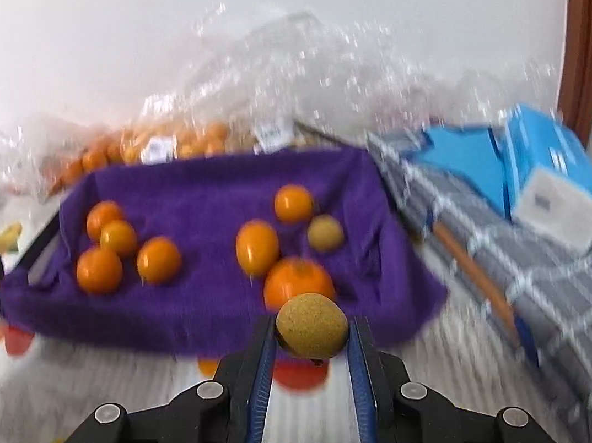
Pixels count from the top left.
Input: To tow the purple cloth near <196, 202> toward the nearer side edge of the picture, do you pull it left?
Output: yes
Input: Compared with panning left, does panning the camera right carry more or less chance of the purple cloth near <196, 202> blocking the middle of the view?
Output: less
